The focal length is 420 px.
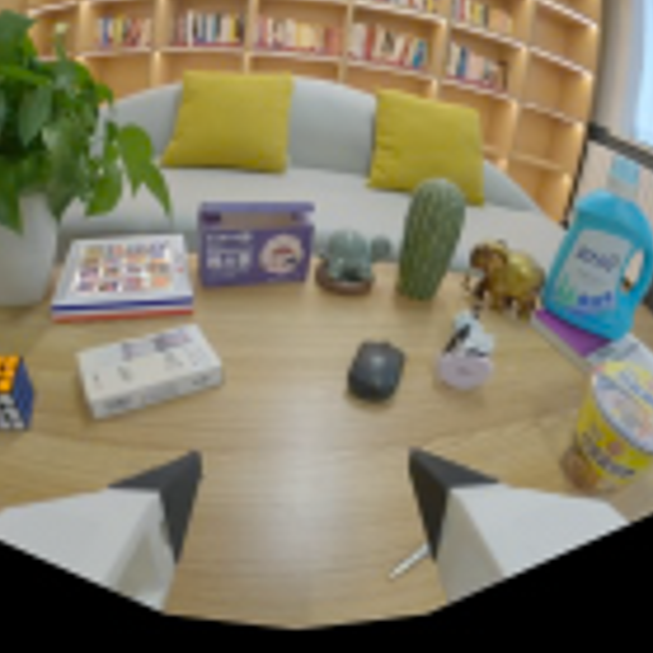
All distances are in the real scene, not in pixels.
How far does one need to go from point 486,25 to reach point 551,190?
1276 millimetres

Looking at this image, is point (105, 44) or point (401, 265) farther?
point (105, 44)

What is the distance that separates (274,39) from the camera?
200.7 centimetres

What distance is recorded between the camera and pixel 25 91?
276 millimetres

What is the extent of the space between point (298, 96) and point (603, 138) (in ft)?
7.14

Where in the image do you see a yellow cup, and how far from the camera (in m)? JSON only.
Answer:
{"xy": [622, 425], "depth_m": 0.288}

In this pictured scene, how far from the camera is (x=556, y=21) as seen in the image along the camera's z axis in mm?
1957

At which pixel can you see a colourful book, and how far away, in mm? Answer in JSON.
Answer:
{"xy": [124, 274], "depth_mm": 508}

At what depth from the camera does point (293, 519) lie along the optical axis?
311mm

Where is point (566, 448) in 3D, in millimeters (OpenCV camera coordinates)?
(271, 149, 393)

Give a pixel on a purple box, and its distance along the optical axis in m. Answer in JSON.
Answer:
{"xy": [256, 241], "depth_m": 0.550}

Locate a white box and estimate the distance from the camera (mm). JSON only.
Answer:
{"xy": [147, 368], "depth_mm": 381}

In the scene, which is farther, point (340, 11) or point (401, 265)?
point (340, 11)

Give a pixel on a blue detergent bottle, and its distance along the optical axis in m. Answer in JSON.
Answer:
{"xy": [598, 265], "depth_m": 0.514}

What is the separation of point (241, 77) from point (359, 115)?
1.418 ft

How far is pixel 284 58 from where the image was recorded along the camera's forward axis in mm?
2111

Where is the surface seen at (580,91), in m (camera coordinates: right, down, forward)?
(1.788, -1.491, 2.045)

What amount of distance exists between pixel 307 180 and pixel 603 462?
114.7cm

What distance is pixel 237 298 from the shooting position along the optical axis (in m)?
0.55

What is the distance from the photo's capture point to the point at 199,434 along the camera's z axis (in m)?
0.36

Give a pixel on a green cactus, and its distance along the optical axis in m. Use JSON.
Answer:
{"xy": [429, 237], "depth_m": 0.554}

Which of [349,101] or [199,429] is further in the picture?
[349,101]

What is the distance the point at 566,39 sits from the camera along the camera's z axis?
2.04 meters
